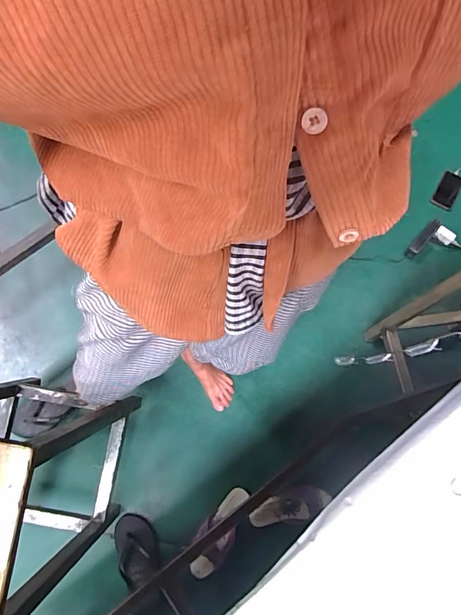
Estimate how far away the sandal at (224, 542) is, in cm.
103.2
